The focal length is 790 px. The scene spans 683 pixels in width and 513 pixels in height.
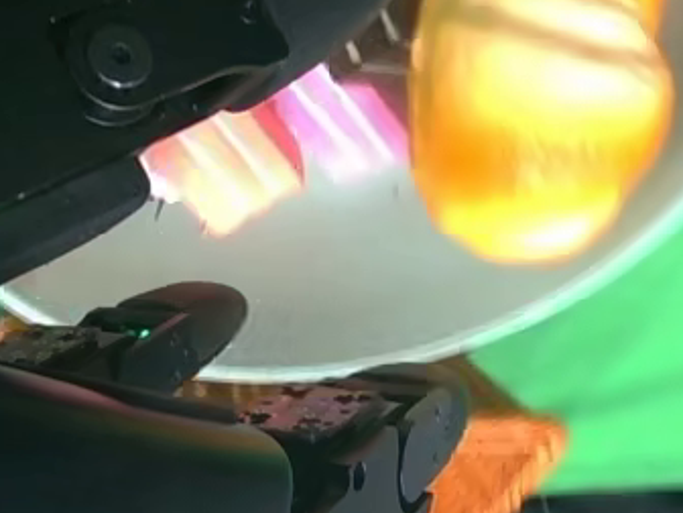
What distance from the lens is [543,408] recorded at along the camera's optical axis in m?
0.521

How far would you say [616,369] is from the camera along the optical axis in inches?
19.63

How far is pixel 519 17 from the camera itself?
169 millimetres

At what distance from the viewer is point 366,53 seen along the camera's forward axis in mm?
203

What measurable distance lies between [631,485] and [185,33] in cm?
67.1

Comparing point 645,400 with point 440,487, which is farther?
point 645,400

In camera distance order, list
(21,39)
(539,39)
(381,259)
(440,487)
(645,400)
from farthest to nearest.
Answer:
(645,400) → (440,487) → (381,259) → (539,39) → (21,39)

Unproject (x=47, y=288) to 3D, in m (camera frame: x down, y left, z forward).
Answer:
(0.009, 0.081, 0.213)

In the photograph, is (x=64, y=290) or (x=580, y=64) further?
(x=64, y=290)

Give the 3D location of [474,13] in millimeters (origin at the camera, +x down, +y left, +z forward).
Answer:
(-52, -28, 171)

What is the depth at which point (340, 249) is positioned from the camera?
27.6 centimetres

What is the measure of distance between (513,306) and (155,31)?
0.202 meters

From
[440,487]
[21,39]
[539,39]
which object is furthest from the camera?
[440,487]

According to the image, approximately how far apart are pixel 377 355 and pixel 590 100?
0.123 meters

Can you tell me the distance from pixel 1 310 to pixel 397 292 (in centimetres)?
17.8

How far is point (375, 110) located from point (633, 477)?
52.6 cm

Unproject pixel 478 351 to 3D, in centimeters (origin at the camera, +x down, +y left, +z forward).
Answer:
(5.4, -7.8, 45.5)

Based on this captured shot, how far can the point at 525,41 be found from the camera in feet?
0.555

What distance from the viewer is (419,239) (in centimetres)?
27.7

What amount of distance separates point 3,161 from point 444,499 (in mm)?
423

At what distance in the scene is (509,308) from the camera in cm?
26.5

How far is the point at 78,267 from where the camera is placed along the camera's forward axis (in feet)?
0.734

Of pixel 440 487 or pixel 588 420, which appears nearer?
pixel 440 487
